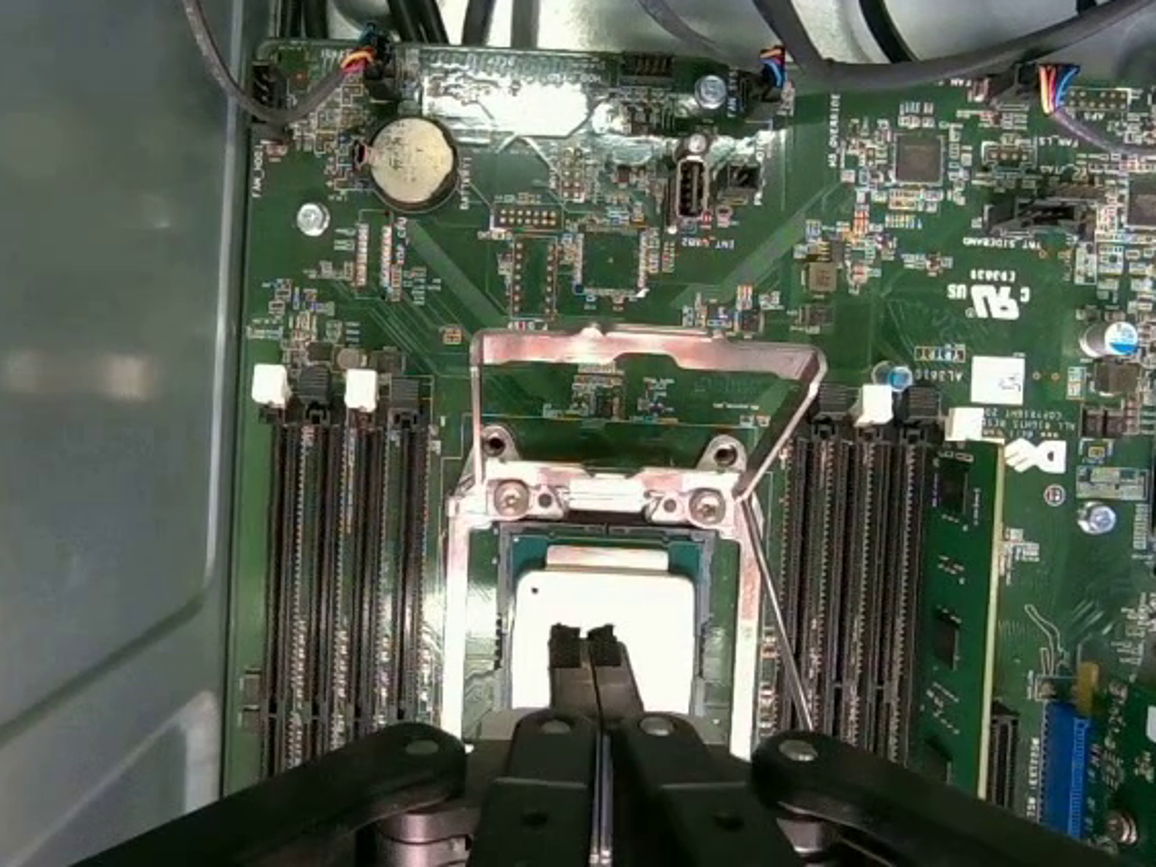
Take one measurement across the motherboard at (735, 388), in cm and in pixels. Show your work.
Physical size ≈ 15.7 cm
Endpoints: (708, 731), (760, 75)
Size in pixels = √((760 - 708)² + (731 - 75)²) = 658 px
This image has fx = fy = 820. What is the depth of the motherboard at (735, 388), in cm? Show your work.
Depth = focal length · physical size / size in pixels = 820 · 15.7 / 658 = 19.6 cm
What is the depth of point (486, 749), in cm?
11.4
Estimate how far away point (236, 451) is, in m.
0.197
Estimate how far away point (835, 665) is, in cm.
19.9
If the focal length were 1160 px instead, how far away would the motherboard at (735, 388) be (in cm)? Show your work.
Depth = focal length · physical size / size in pixels = 1160 · 15.7 / 658 = 27.7 cm
